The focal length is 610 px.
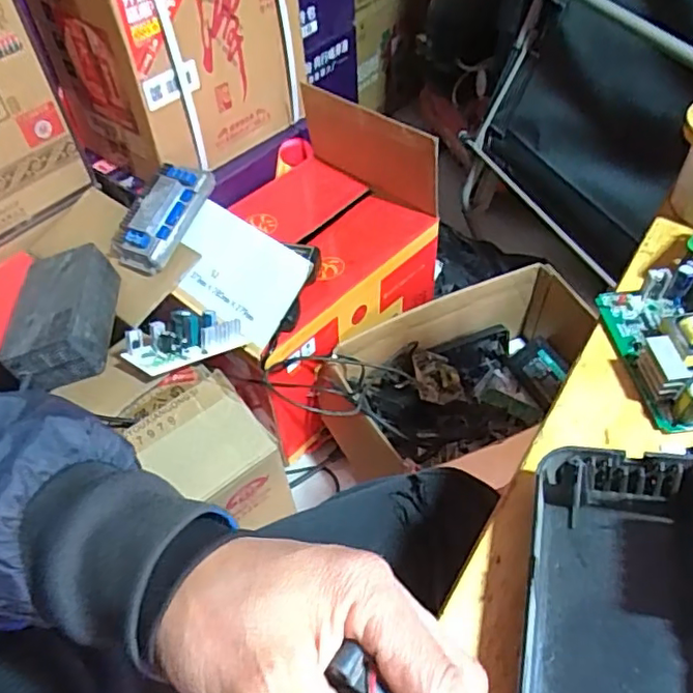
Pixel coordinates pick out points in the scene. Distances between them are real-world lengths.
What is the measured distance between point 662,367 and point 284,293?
0.504 m

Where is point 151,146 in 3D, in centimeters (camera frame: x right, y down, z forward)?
(-28.6, -29.2, 91.8)

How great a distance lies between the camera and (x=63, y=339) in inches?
28.26

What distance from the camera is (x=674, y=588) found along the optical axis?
1.022 feet

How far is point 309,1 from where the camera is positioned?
1.198 metres

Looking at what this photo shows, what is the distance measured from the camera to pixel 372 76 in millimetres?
1562

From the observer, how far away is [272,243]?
83.9 cm

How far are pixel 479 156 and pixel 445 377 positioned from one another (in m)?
0.457

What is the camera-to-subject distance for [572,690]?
29.3 cm

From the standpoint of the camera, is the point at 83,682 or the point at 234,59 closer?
the point at 83,682

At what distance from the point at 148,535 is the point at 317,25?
1.237 metres

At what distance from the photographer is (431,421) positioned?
0.982 m

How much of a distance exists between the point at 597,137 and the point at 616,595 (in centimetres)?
80.4

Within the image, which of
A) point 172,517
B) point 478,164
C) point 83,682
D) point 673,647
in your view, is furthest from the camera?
point 478,164

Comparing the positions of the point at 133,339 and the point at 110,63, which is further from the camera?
the point at 110,63

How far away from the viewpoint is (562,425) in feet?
1.316

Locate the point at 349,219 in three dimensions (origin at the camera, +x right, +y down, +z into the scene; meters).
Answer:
(0.005, -0.206, 1.014)

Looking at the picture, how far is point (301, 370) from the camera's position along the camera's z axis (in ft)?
2.927

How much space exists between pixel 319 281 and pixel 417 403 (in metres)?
0.244

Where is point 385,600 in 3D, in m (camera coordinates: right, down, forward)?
(0.014, 0.091, 0.216)

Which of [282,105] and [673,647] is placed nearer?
[673,647]

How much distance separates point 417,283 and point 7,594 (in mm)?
836

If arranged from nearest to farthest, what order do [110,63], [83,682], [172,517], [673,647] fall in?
[172,517]
[673,647]
[83,682]
[110,63]
